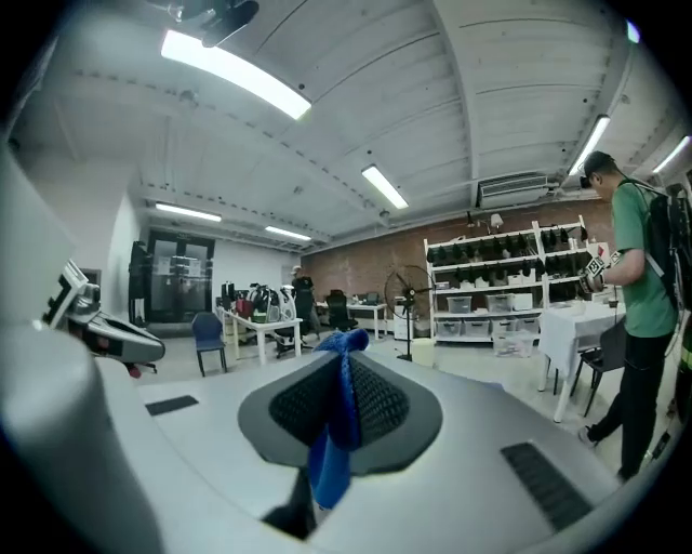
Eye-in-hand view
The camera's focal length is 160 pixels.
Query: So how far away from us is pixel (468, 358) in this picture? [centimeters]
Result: 199
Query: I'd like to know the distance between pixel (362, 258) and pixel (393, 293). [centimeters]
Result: 136
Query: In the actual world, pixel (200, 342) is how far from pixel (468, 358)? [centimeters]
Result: 393
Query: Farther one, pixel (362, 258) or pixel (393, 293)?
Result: pixel (362, 258)
